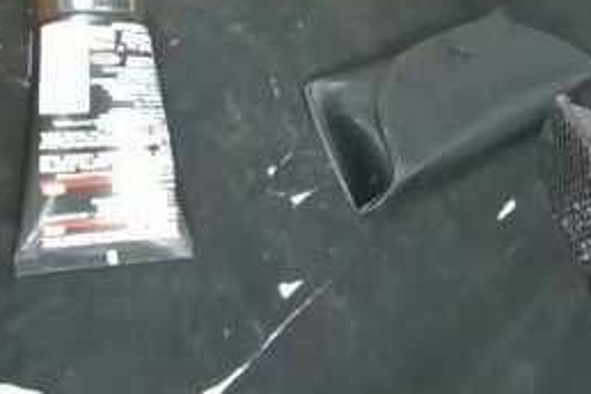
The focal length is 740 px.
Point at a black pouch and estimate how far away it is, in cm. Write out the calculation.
Pixel: (413, 111)
Opposite edges: (427, 42), (482, 152)
Size in pixels = sqrt((482 - 427)^2 + (152 - 42)^2) = 123 px
Real size ≈ 6.4 cm
Distance = focal length * real size / size in pixels = 740 * 6.4 / 123 = 38.5 cm
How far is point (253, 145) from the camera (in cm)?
35.6
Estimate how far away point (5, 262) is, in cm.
29.2
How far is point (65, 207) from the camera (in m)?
0.298
